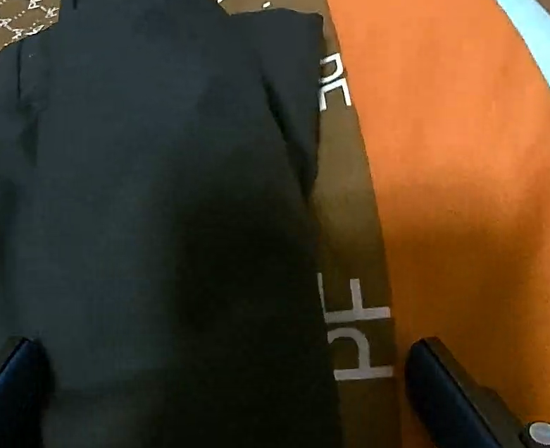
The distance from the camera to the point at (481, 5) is 5.7 in.
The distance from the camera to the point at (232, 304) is 4.0 in.
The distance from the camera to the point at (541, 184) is 4.2 in.
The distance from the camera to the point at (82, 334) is 3.9 in.
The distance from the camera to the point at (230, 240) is 4.2 in.
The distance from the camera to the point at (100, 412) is 3.5 in.
